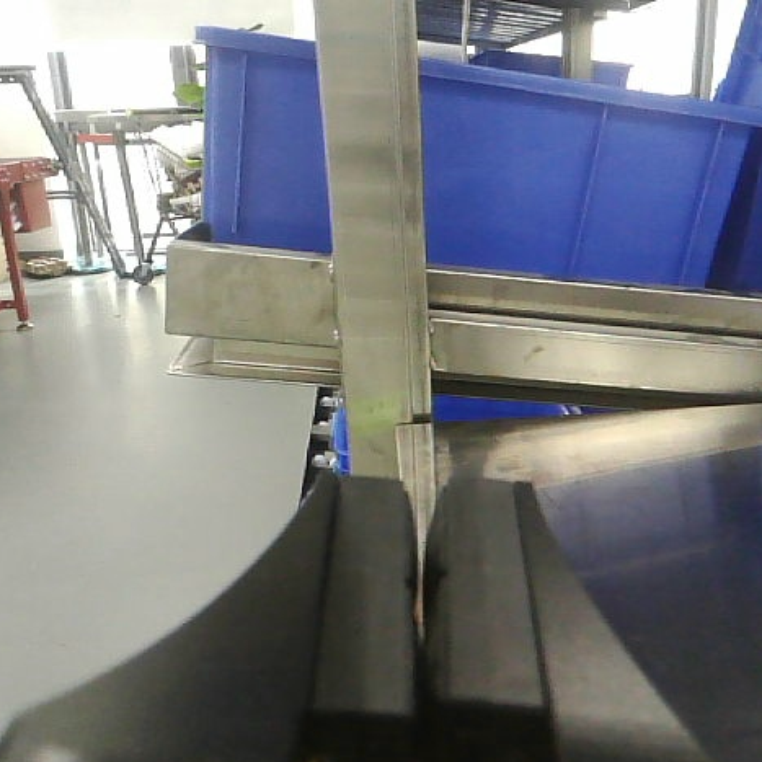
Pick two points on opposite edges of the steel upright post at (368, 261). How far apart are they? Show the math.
Physical span: about 6.1 cm
Edge pixels: (334, 263), (425, 259)
Apparent span = sqrt((425 - 334)^2 + (263 - 259)^2) = 91 px
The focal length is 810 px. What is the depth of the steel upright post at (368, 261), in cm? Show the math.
Distance = focal length * physical span / apparent span = 810 * 6.1 / 91 = 54.3 cm
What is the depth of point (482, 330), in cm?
58.6
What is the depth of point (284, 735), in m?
0.062
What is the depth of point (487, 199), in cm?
66.4
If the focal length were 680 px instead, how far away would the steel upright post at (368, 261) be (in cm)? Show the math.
Distance = focal length * physical span / apparent span = 680 * 6.1 / 91 = 45.6 cm
